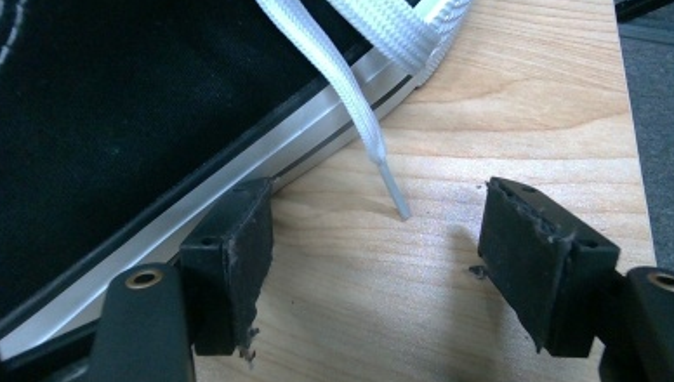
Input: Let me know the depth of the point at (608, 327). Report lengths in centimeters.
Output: Its depth is about 6.3cm.
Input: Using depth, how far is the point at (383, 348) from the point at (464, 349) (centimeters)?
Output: 2.1cm
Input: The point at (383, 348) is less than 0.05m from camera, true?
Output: No
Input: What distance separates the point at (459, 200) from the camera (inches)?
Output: That's 4.6in.
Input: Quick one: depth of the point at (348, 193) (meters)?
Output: Estimated at 0.119m.
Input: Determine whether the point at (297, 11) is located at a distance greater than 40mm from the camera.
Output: Yes
